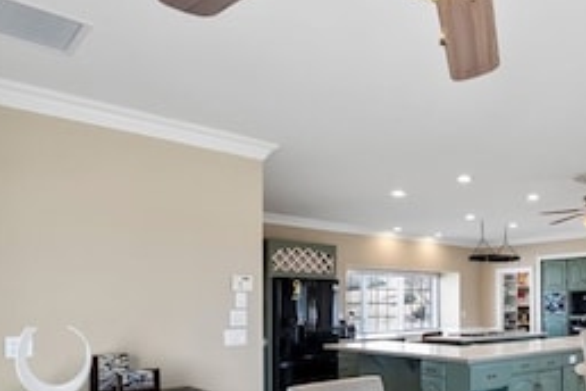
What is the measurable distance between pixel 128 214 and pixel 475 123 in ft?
7.44

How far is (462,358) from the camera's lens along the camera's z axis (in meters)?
3.98

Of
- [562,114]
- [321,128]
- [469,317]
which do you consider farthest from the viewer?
[469,317]

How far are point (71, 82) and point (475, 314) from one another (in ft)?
25.6

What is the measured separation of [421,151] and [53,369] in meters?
2.77

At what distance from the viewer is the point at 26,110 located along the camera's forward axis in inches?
148

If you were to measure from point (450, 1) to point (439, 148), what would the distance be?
277 cm

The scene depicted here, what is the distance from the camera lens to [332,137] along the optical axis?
13.5ft

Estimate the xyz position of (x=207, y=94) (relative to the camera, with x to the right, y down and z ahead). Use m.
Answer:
(-0.40, -0.53, 3.52)

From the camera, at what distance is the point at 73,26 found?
9.46ft

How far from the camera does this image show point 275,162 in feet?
16.1

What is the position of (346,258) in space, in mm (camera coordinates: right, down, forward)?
(833, 932, 8198)

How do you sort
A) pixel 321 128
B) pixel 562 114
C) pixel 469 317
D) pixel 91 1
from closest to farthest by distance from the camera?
pixel 91 1 → pixel 562 114 → pixel 321 128 → pixel 469 317

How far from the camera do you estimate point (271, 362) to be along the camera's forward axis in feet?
22.3

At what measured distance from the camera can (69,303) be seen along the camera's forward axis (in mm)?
3655

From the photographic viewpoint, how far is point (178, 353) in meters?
3.90

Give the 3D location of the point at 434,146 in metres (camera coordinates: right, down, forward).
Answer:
(1.08, -0.36, 4.15)

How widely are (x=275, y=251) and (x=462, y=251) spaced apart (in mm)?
3999

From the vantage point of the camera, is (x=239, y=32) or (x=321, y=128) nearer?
(x=239, y=32)

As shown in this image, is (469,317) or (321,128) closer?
(321,128)

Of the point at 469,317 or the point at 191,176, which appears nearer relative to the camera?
the point at 191,176

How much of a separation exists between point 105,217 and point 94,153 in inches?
14.9

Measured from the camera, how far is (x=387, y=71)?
2957 millimetres
